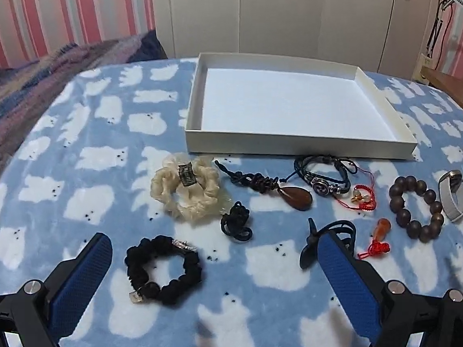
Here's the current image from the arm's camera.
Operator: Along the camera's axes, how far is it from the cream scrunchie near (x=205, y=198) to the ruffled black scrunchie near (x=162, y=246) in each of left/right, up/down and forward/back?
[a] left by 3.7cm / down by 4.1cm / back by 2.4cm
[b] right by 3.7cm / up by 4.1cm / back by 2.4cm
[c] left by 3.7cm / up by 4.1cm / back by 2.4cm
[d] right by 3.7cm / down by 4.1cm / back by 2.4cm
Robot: [a]
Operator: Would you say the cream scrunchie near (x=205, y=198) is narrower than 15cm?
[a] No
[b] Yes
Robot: [b]
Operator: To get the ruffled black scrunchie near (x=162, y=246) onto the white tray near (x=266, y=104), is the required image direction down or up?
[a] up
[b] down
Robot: [a]
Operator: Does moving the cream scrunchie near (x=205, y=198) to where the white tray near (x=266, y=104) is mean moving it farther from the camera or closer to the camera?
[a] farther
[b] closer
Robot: [a]
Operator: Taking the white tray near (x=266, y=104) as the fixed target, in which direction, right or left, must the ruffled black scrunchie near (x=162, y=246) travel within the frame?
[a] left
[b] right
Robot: [b]
